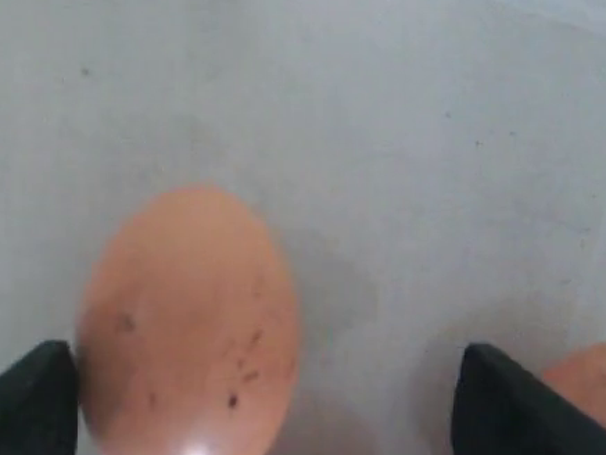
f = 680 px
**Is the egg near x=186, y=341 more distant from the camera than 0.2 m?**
No

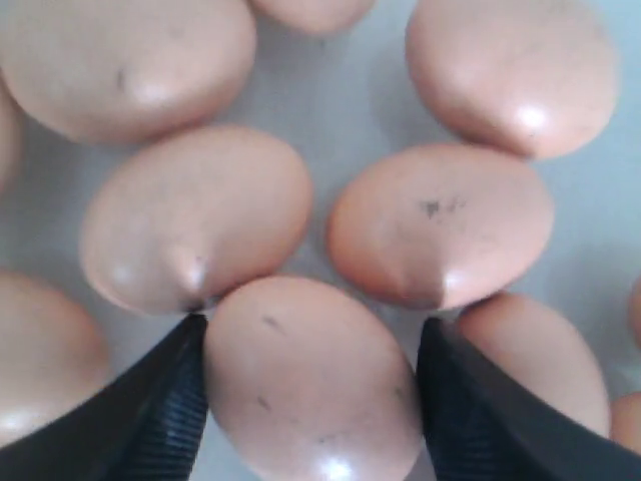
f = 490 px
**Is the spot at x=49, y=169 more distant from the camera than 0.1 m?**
Yes

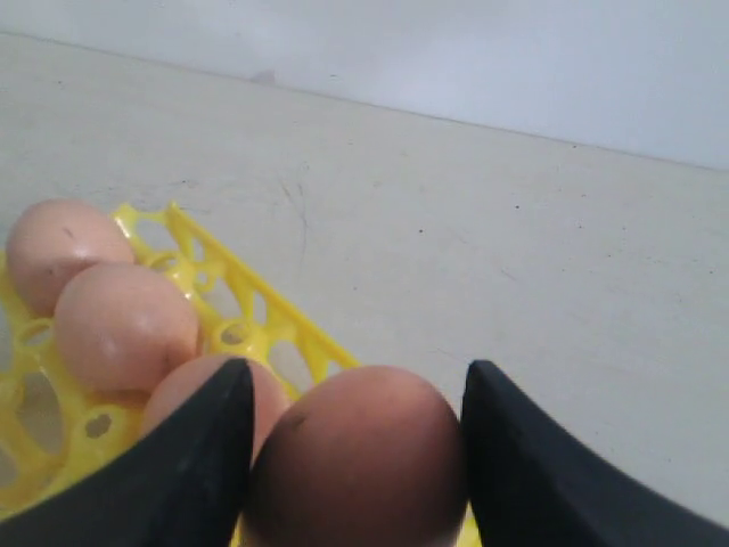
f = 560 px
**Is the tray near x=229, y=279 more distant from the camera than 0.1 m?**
Yes

